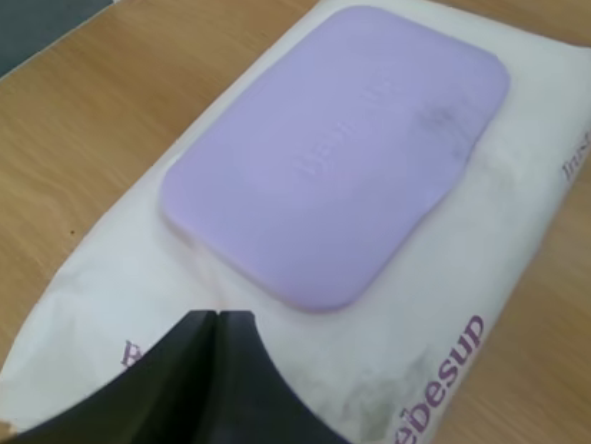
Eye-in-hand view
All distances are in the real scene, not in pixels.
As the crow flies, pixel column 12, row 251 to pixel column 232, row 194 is 13.7 centimeters.
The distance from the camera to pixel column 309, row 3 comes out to 31.0 centimeters.
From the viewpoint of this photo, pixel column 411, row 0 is 20.8 centimeters away.
